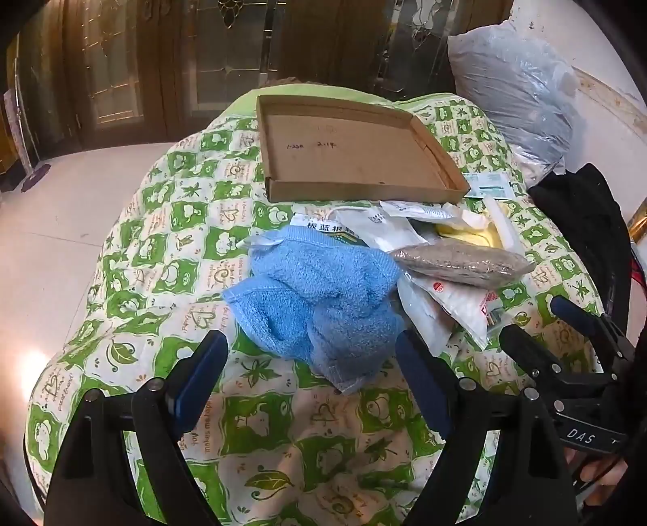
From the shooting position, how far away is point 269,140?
1.022 feet

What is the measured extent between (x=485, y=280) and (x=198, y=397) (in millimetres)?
159

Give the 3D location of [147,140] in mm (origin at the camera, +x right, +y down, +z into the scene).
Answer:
(-1007, -767, 1135)

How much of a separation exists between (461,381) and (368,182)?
0.285 meters

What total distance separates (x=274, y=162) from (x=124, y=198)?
104.8 cm

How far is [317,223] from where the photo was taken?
8.07 inches

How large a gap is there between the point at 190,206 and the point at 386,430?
0.273 meters

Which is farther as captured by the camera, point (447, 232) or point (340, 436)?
point (447, 232)

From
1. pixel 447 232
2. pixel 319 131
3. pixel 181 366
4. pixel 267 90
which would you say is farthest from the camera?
pixel 267 90

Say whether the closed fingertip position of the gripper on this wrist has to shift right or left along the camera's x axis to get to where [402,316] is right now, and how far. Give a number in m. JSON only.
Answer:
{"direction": "right", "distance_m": 0.063}

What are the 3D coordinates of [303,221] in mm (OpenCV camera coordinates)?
(-7, -37, 212)

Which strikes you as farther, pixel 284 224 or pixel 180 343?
pixel 284 224

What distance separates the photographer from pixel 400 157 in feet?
1.171

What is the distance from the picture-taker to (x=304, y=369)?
16.2 cm

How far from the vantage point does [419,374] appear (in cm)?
8.2

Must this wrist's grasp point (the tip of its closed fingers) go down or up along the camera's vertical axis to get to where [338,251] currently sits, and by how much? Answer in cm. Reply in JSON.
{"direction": "up", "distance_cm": 4.3}

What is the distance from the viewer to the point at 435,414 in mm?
64

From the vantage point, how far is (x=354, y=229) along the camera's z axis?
0.608 feet

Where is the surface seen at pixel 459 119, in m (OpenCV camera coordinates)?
(0.308, -0.307, 0.388)

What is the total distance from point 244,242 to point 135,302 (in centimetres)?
11.9

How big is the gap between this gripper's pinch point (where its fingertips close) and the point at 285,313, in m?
0.040

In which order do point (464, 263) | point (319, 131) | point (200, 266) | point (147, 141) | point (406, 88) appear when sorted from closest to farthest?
1. point (464, 263)
2. point (200, 266)
3. point (319, 131)
4. point (406, 88)
5. point (147, 141)

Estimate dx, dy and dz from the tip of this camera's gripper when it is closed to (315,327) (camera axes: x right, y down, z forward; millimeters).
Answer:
(2, 5, 26)

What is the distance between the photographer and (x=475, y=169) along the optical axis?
366 millimetres

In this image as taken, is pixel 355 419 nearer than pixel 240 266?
Yes

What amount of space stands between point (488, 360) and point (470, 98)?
2.244 feet

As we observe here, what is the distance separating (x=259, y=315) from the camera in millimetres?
157
